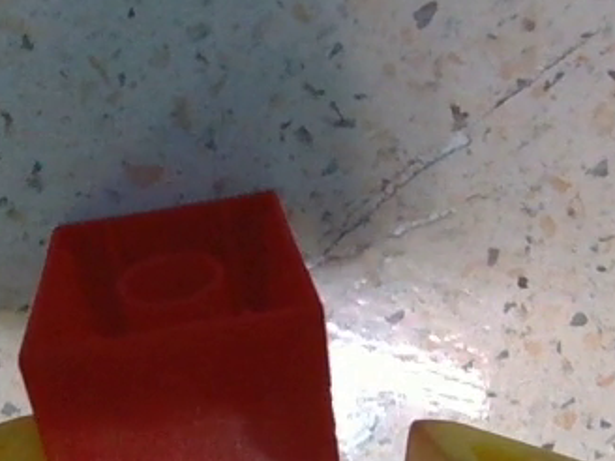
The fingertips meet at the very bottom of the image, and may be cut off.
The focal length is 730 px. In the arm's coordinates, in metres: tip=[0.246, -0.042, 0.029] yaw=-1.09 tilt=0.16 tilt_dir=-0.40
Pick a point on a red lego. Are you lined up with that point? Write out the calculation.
Red lego: at (175, 355)
Going straight down, the gripper lands at: (236, 458)
Gap right in the picture ≈ -0.007 m
Gap up in the picture ≈ 0.024 m
Picture right, in the arm's axes = (cos(yaw), sin(yaw)) = (cos(-1.09), sin(-1.09)) = (0.462, -0.887)
Picture up, in the arm's axes = (-sin(yaw), cos(yaw)) = (0.887, 0.462)
Move = gap right × picture right + gap up × picture up = -0.007 × (0.462, -0.887) + 0.024 × (0.887, 0.462) = (0.018, 0.017) m
New position = tip + move = (0.246, -0.042) + (0.018, 0.017) = (0.264, -0.025) m
Length of the move = √(0.018² + 0.017²) = 0.025 m
Lined up (within 0.02 m)? 0.025 ≥ 0.02, so no
